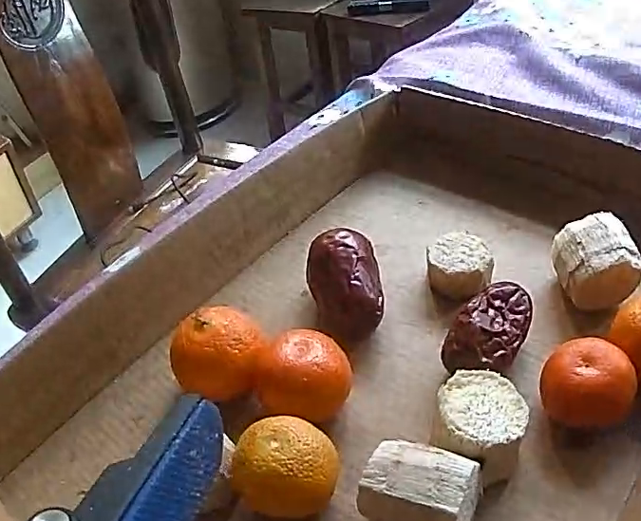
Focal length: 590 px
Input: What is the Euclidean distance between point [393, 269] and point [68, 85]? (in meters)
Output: 0.588 m
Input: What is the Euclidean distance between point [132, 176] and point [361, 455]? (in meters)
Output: 0.695 m
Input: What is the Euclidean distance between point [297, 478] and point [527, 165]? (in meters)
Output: 0.210 m
